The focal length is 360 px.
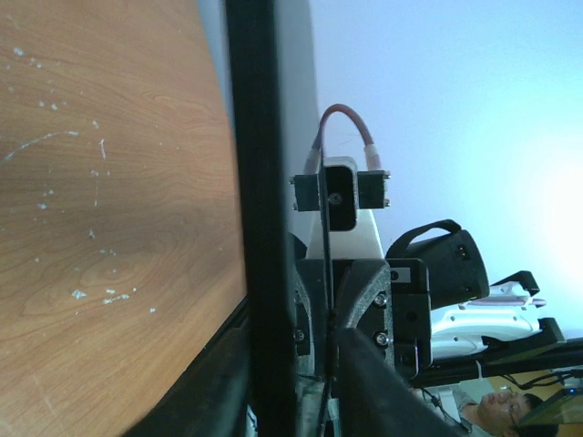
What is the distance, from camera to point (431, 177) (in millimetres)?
739

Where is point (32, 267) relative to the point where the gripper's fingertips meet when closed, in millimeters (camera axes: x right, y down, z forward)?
(-177, -2, 147)

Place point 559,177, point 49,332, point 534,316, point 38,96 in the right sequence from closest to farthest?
point 49,332, point 38,96, point 534,316, point 559,177

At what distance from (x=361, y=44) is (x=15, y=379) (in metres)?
0.754

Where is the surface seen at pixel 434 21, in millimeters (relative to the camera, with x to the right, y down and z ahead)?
(286, -390, 694)

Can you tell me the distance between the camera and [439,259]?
27.4 centimetres

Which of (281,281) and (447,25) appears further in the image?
(447,25)

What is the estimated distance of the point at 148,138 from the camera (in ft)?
1.403

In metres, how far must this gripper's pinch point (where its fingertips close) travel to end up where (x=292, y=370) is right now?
0.016

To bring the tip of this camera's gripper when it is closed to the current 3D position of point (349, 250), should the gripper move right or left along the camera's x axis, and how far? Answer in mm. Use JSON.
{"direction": "right", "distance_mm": 34}

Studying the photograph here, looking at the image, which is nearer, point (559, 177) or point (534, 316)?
point (534, 316)

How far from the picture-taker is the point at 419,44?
0.705 m

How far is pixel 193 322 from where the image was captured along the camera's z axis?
42.6 cm

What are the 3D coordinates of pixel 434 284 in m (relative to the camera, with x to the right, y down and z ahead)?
(0.111, 0.050, 0.272)

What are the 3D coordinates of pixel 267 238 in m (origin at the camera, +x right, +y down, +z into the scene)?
(-0.004, 0.004, 0.073)

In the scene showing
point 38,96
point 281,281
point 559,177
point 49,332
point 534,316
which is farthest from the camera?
point 559,177

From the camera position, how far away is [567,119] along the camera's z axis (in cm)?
66.9

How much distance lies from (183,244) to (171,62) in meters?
0.291

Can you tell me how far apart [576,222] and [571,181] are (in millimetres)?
83

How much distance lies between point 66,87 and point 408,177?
0.625 m

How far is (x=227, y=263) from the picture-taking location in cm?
56.5

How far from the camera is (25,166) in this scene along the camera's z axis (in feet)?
0.835

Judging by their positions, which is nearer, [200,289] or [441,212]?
[200,289]

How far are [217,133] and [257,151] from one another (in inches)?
24.45

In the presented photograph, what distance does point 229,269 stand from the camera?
567 millimetres

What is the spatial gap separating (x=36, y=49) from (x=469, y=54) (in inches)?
28.04

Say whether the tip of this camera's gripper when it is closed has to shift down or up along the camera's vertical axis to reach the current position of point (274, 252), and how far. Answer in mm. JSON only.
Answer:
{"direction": "up", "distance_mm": 28}
